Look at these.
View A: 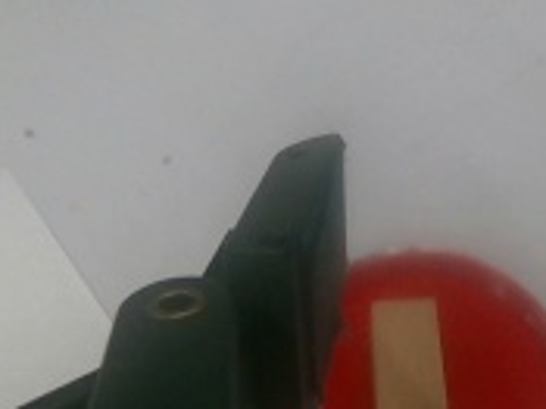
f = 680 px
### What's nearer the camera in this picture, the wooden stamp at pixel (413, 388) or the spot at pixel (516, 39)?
the wooden stamp at pixel (413, 388)

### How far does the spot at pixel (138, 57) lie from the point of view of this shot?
~25.1 cm

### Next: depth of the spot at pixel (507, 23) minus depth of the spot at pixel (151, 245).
~3.8 cm

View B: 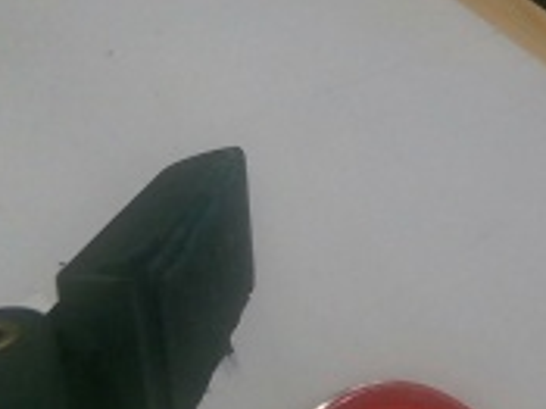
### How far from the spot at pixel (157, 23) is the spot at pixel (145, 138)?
~9.5 cm

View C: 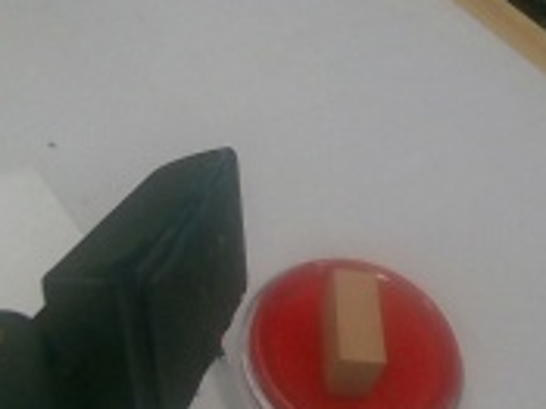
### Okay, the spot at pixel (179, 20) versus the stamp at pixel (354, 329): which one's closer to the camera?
the stamp at pixel (354, 329)

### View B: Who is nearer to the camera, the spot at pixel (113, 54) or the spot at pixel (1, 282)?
the spot at pixel (1, 282)

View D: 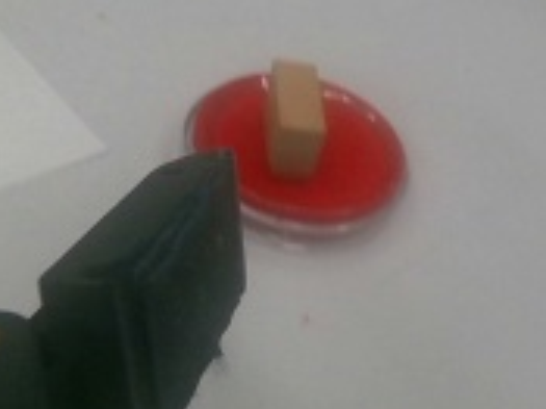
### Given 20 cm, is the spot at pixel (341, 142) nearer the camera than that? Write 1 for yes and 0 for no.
0

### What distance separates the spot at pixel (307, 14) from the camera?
~33.4 cm

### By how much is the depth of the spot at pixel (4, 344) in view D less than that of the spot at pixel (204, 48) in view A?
18.2 cm

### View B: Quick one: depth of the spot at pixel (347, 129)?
~34.6 cm

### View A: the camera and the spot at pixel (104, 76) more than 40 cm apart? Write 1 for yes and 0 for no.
0

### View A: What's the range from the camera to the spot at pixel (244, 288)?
~7.7 cm

